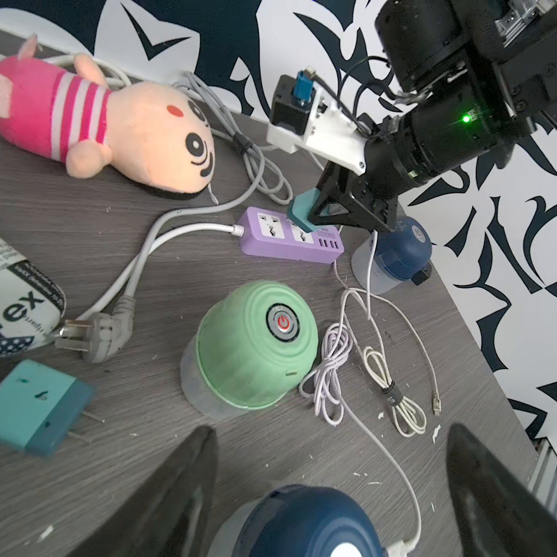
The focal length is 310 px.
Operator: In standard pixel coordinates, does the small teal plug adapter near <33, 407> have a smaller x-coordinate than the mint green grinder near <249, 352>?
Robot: yes
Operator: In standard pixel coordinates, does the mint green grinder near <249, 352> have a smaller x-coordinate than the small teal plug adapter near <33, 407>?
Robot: no
